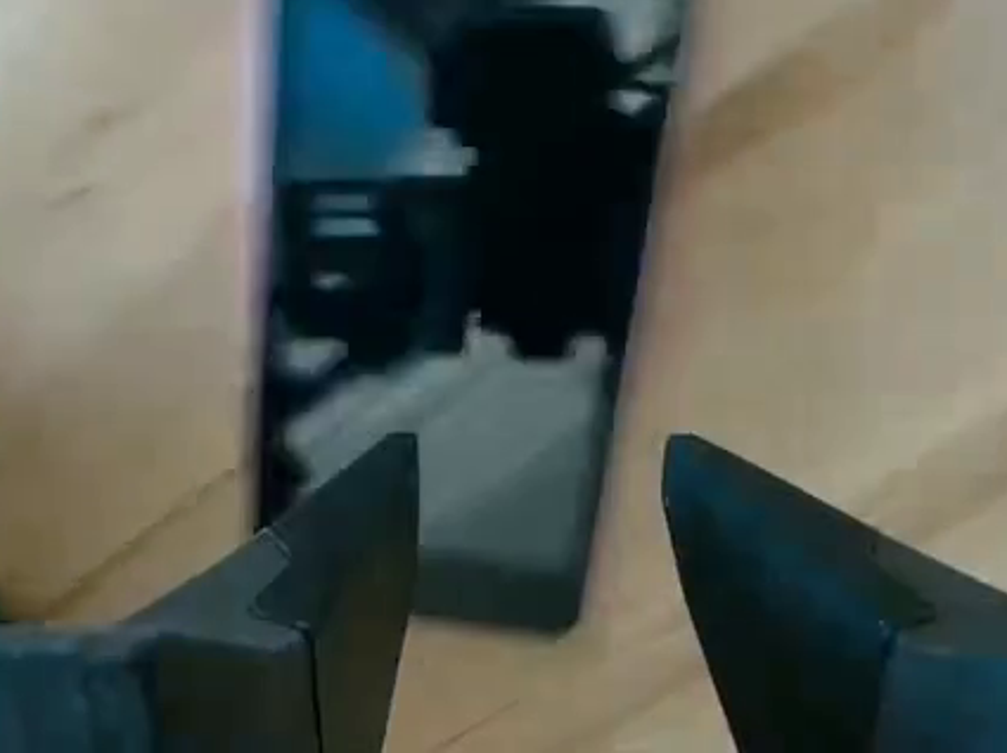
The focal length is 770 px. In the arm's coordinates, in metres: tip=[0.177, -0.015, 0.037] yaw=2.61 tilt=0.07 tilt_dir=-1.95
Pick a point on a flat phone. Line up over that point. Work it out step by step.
Flat phone: at (463, 256)
Where the gripper would land: (520, 357)
Error right in the image: about -0.011 m
Error up in the image: about 0.021 m
Image right, in the arm's axes = (cos(yaw), sin(yaw)) = (cos(2.61), sin(2.61)) = (-0.862, 0.507)
Image up, in the arm's axes = (-sin(yaw), cos(yaw)) = (-0.507, -0.862)
Move = error right * image right + error up * image up = -0.011 * (-0.862, 0.507) + 0.021 * (-0.507, -0.862) = (-0.001, -0.024) m
Target = tip + move = (0.177, -0.015) + (-0.001, -0.024) = (0.176, -0.039) m
Distance to move = sqrt((-0.001)^2 + (-0.024)^2) = 0.024 m
Already lined up (within 0.02 m)? 0.024 >= 0.02, so no
